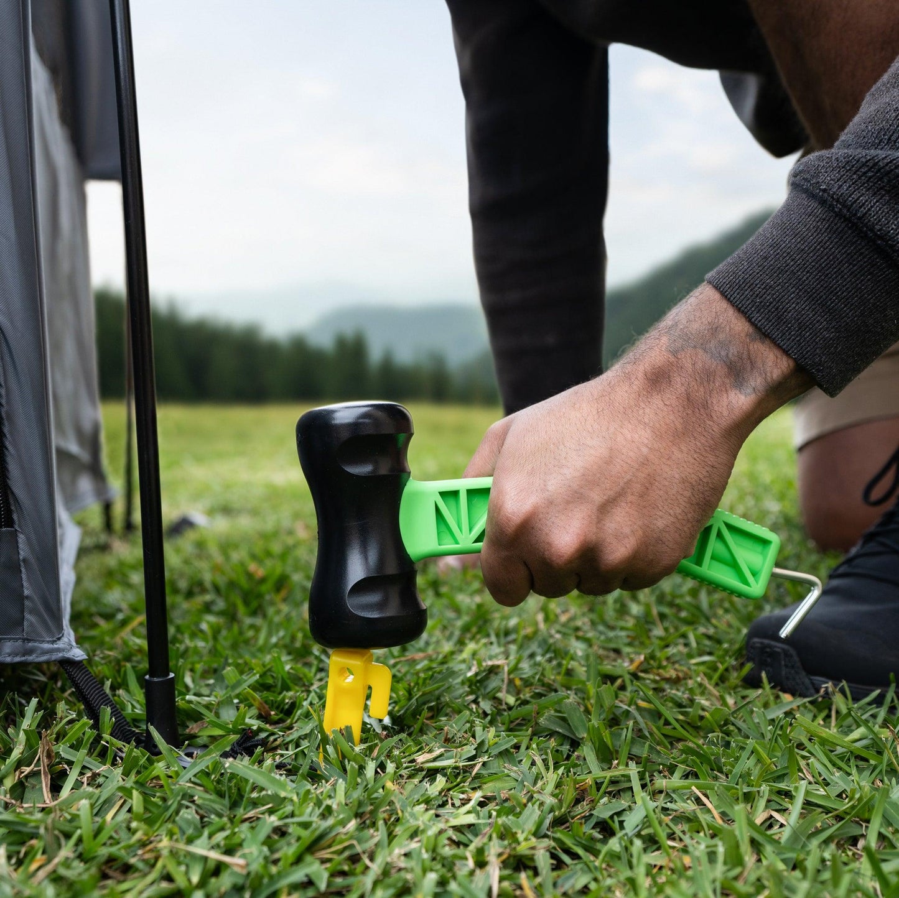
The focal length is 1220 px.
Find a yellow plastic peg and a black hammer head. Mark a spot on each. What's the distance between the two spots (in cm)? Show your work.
Yellow plastic peg: pixel (354, 690), depth ≈ 61.1 cm
Black hammer head: pixel (359, 526), depth ≈ 60.6 cm
Difference across the image ≈ 8.3 cm
Depth difference = 61.1 - 60.6 = 0.5 cm
Distance = sqrt(difference across the image^2 + depth difference^2) = sqrt(8.3^2 + 0.5^2) = 8.3 cm
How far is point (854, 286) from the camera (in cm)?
56.4
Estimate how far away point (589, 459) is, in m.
0.572
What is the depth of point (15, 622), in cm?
61.8
